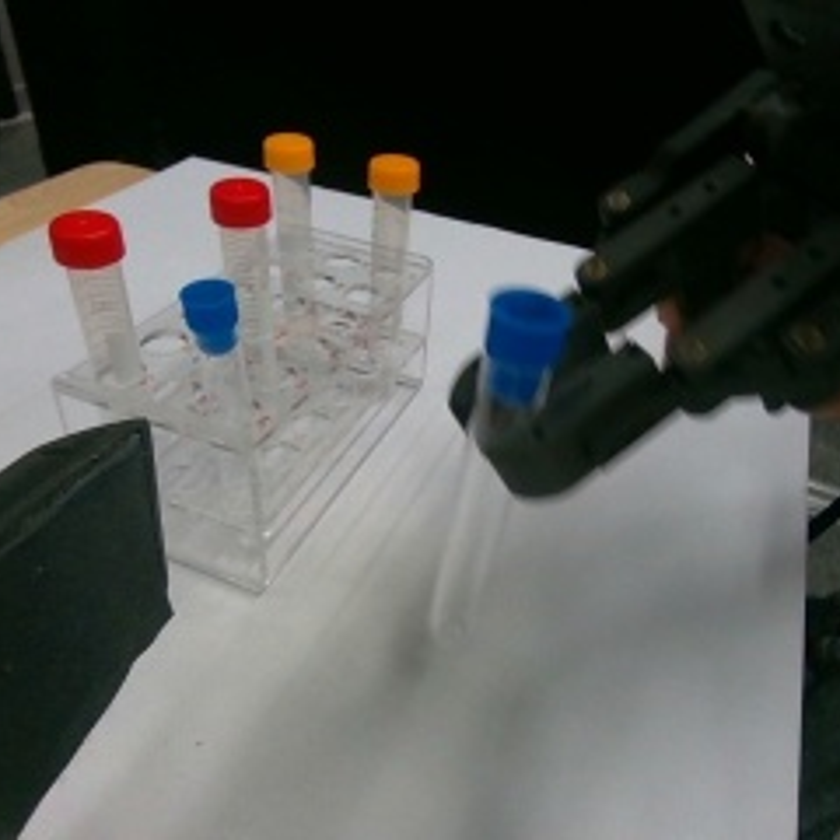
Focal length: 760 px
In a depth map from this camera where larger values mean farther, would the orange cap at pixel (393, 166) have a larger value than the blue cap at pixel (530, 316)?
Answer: yes
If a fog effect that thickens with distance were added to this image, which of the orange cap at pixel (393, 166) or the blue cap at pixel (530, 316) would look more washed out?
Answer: the orange cap
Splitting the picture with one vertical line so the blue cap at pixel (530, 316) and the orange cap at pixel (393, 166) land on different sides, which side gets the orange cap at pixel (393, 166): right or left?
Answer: left
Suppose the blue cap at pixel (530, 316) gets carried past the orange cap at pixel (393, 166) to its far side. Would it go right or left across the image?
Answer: left
